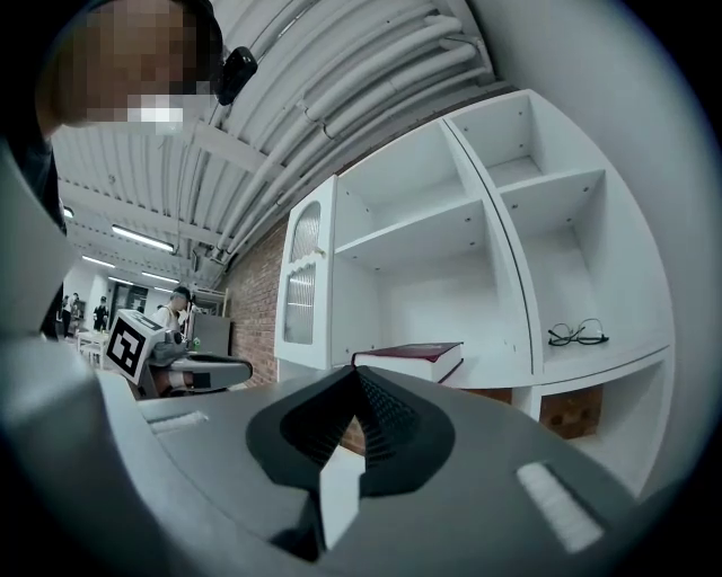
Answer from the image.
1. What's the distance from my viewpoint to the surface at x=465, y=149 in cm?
That's 28.3 centimeters.
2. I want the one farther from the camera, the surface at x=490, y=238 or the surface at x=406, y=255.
The surface at x=406, y=255, it's more distant.
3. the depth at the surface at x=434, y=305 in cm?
Maybe 49.7 centimeters.
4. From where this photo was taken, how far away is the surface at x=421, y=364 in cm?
Estimated at 22.3 centimeters.
